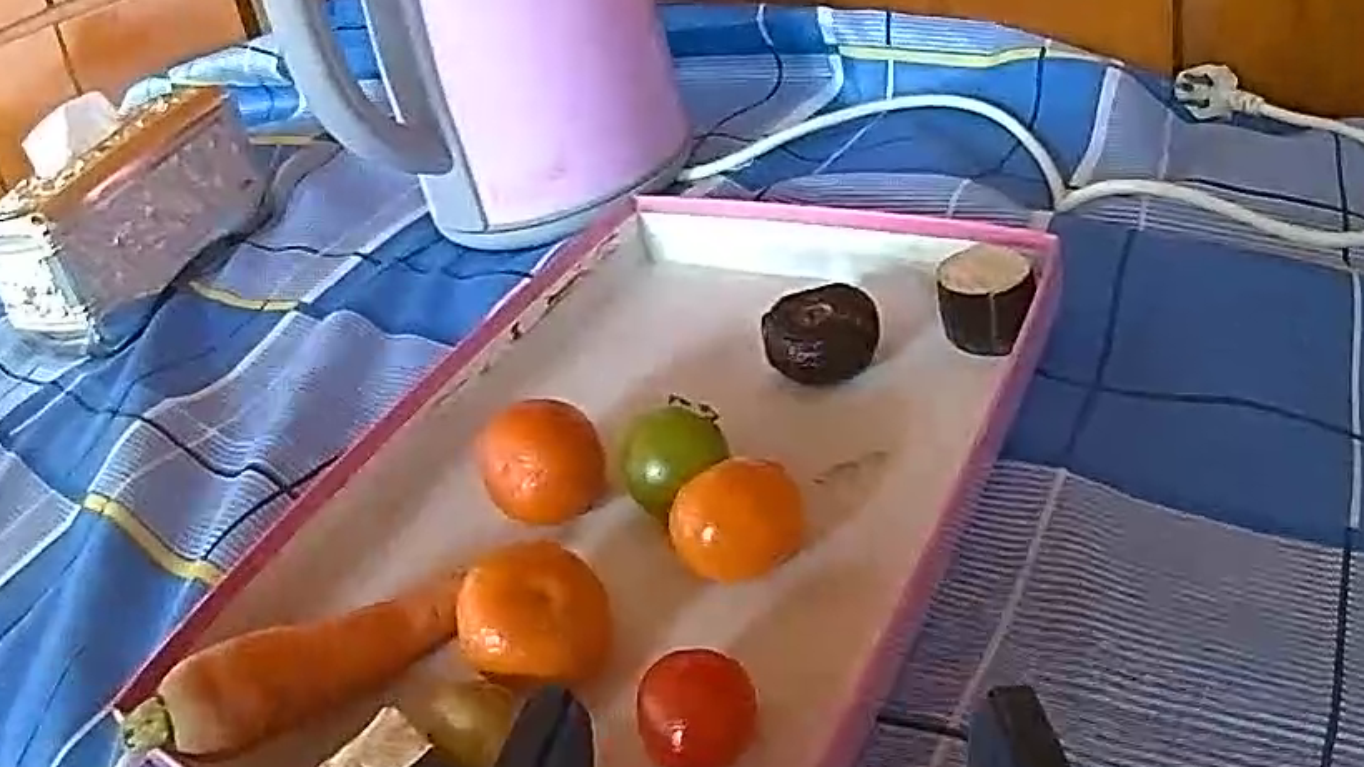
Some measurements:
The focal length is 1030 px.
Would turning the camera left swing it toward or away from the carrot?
toward

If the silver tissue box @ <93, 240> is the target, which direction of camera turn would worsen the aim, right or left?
right

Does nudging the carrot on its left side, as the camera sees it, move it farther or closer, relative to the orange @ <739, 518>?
closer

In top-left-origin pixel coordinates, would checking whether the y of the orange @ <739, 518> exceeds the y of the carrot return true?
no

